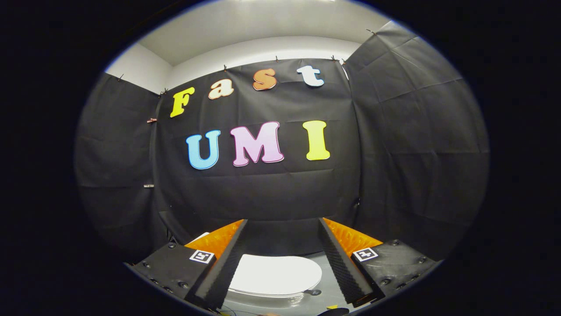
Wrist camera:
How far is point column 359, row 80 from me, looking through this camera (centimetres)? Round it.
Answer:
80 cm
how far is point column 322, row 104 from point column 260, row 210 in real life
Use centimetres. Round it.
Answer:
97 cm
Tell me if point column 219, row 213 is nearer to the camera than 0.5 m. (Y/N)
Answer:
N
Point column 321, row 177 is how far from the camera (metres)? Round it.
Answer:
0.92 m
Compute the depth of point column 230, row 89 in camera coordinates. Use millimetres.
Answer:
993 mm
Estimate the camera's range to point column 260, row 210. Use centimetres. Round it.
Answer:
93 cm
